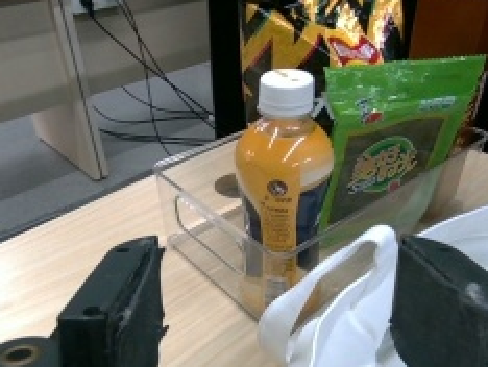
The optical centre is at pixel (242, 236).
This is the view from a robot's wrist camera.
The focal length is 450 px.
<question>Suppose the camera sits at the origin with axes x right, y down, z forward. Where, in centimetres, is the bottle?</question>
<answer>(2.3, -4.9, 25.0)</answer>
